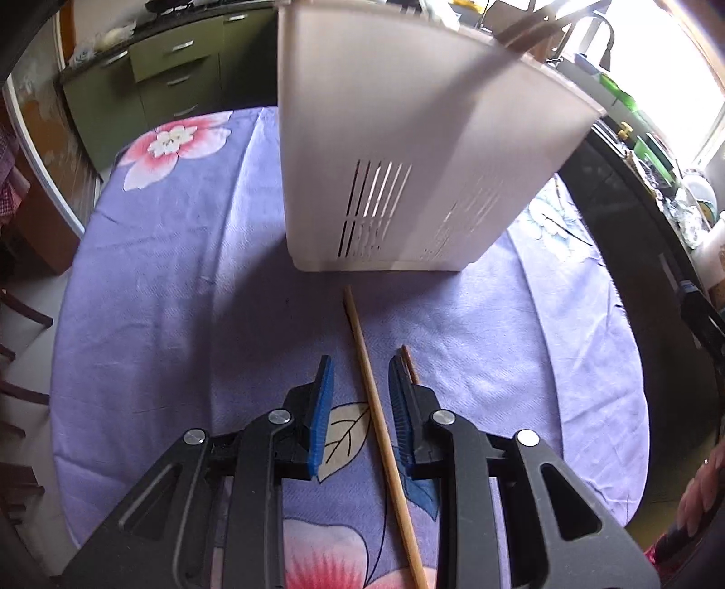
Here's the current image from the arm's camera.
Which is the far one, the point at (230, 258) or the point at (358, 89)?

The point at (230, 258) lies farther out.

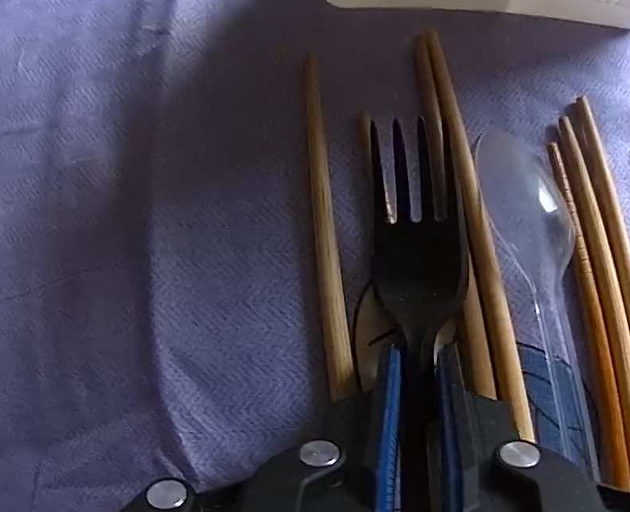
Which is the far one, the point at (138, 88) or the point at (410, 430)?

The point at (138, 88) lies farther out.

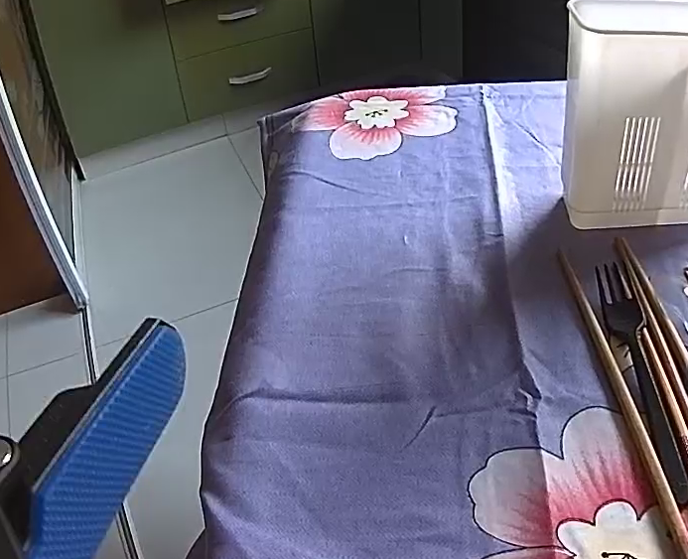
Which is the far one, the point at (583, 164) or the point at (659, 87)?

The point at (583, 164) lies farther out.

